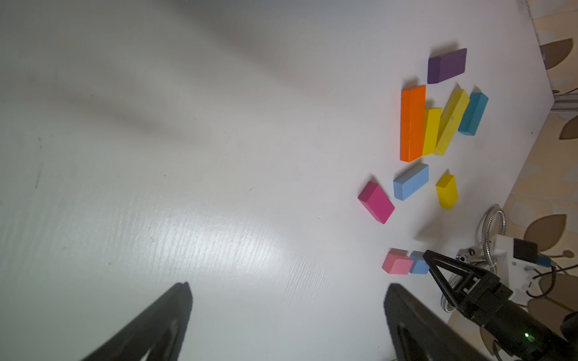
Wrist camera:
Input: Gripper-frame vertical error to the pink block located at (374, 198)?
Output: Down 2.0 inches
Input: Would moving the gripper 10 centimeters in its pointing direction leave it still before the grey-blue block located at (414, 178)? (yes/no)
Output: Yes
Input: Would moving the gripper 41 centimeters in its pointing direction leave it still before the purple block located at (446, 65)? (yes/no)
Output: No
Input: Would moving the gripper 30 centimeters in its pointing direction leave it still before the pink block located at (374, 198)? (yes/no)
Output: No
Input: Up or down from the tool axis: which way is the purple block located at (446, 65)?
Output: Up
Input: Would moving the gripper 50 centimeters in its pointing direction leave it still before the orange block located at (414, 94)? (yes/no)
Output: No
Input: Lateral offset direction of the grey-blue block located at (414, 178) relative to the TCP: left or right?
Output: Right
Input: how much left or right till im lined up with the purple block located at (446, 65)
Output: Right 8.1 inches
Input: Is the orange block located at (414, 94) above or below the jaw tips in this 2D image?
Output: Above
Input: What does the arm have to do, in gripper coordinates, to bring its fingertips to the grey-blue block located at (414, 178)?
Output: Right 7.2 inches; down 1.7 inches; forward 7.9 inches
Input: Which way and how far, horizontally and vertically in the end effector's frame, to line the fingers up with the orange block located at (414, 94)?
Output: Right 6.1 inches; up 2.5 inches
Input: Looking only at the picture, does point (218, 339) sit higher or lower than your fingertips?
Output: Lower
